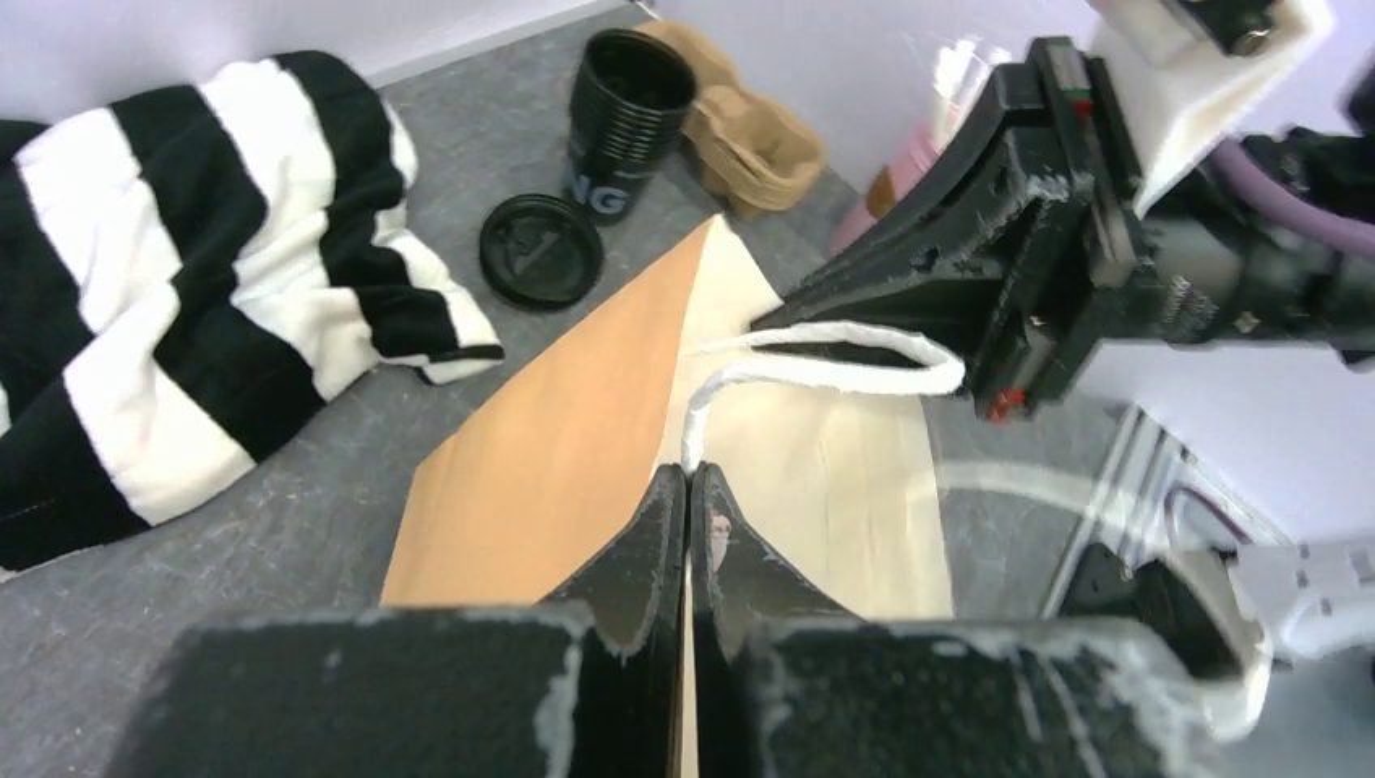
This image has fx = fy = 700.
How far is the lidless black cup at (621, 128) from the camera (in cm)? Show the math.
True size ≈ 8.0 cm
Edge pixels: (570, 112), (675, 146)
Size in the image = √((675 − 570)² + (146 − 112)²) = 110 px
Distance from the camera = focal length × true size ÷ size in the image = 700 × 8.0 ÷ 110 = 50.9 cm
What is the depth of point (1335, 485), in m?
0.684
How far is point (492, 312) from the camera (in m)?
0.524
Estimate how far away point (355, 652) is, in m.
0.033
